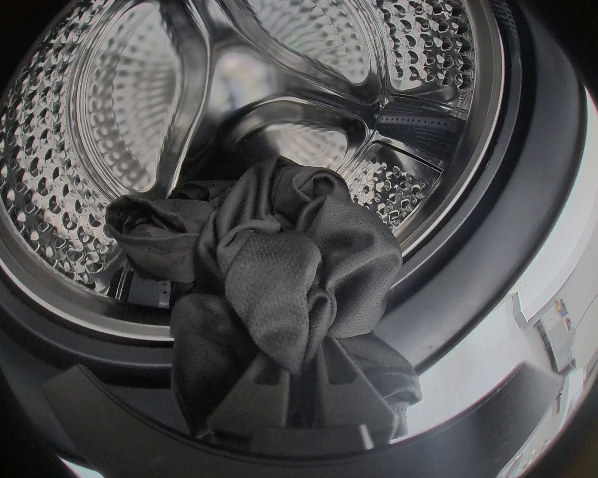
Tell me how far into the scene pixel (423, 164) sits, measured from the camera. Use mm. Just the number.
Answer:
200
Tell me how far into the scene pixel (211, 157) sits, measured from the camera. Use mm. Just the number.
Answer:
187
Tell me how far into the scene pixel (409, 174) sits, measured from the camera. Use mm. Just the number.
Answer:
220
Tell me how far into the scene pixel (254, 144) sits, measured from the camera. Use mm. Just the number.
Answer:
204
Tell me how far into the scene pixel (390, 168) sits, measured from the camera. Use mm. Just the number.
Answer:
249
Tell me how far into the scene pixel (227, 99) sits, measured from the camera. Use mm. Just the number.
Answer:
143
